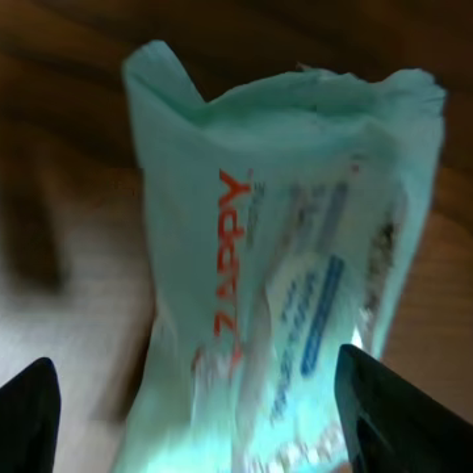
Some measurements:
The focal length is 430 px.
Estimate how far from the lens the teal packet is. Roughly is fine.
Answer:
10 cm
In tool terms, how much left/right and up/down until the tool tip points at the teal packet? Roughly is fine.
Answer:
right 2 cm; up 4 cm
